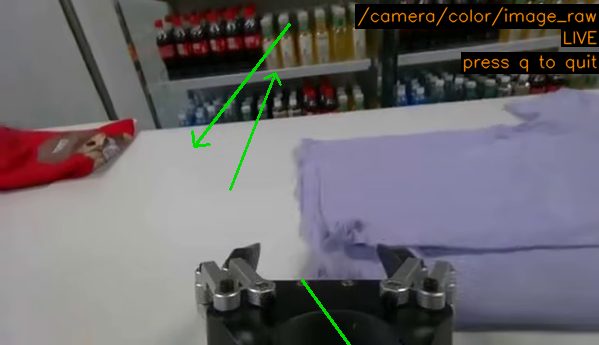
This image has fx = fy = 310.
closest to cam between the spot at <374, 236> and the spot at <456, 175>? The spot at <374, 236>
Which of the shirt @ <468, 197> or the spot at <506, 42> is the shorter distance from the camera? The shirt @ <468, 197>
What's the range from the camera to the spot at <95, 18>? About 68.9 inches
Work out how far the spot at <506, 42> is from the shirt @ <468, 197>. About 48.6 inches
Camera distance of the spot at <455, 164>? About 15.5 inches
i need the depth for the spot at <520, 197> About 12.9 inches
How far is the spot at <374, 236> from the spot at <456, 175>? About 5.9 inches
